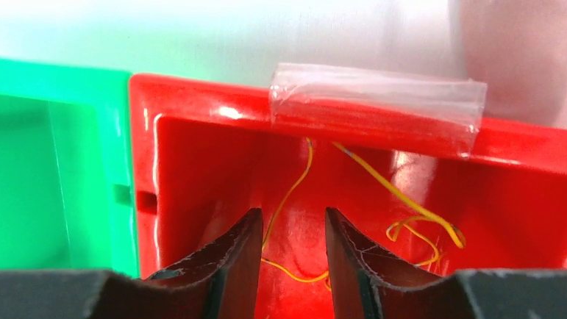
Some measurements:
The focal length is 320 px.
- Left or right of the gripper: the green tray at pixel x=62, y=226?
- left
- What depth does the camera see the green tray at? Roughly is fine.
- 8in
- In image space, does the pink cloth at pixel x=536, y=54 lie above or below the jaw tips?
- above
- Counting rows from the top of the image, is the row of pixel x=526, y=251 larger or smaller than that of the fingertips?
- larger
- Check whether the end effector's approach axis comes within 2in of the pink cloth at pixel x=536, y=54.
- no
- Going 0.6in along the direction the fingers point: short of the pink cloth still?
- yes
